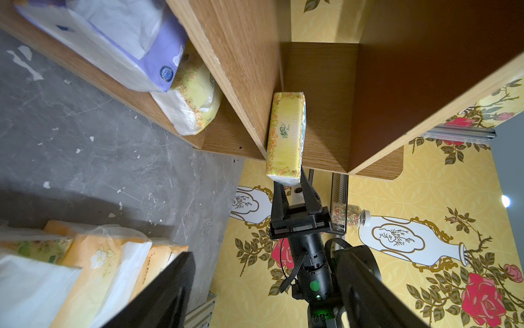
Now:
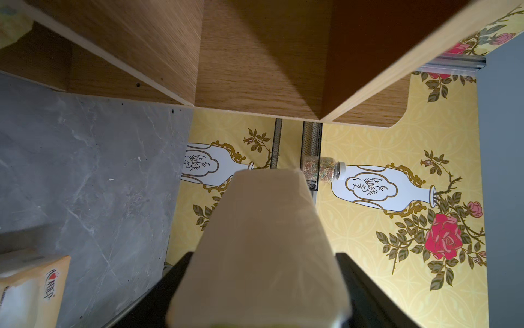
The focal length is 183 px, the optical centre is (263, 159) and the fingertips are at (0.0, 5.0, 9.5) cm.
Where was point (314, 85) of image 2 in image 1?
[343, 153]
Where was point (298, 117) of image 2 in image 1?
[333, 170]
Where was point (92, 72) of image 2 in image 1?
[216, 139]
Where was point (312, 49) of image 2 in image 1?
[341, 133]
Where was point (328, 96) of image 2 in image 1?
[351, 159]
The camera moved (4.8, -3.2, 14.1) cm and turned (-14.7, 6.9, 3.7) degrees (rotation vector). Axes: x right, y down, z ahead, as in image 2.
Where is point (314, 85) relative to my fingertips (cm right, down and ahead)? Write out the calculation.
In image 1: (343, 153)
Lens distortion: small, but non-square pixels can throw off triangulation
Depth by eye ≈ 19.5 cm
Right of the camera ≈ 5.5 cm
Down from the camera ≈ -7.3 cm
From the fingertips = (right, down, depth) - fingertips = (5.5, -7.3, 19.5) - (0.0, 5.0, 9.5) = (5.5, -12.3, 10.0) cm
Between the fingers? no
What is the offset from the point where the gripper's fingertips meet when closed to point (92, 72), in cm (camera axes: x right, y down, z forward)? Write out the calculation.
In image 1: (216, 139)
Lens distortion: small
Without the rotation = (216, 139) rotated by (14.7, -6.9, -3.7) degrees = (185, 91)
Shift in x = 185 - 92 = 93 px
Pixels from centre = 185 - 263 = -78 px
Depth = (focal length × move right - pixels from centre × move ahead) / shift = (183 × 4.8 - (-78) × 14.1) / 93 = (878.4 - (-1099.8)) / 93 = 1978.2 / 93 = 21.3 cm
Right of the camera ≈ -19.9 cm
Down from the camera ≈ -9.5 cm
From the fingertips = (right, down, depth) - fingertips = (-19.9, -9.5, 21.3) - (0.0, 5.0, 9.5) = (-19.9, -14.5, 11.8) cm
Between the fingers? no
